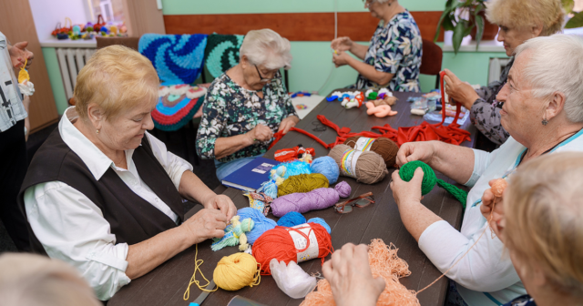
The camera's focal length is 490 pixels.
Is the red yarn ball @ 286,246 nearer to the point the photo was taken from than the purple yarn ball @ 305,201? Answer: Yes
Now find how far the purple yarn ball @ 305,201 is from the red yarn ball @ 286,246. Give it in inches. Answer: Around 8.0 in
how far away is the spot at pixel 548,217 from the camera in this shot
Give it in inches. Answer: Around 26.0 in
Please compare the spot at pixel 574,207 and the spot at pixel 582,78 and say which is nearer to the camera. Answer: The spot at pixel 574,207
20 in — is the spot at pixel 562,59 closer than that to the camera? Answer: No
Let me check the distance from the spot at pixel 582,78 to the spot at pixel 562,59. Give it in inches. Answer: Around 2.2 in
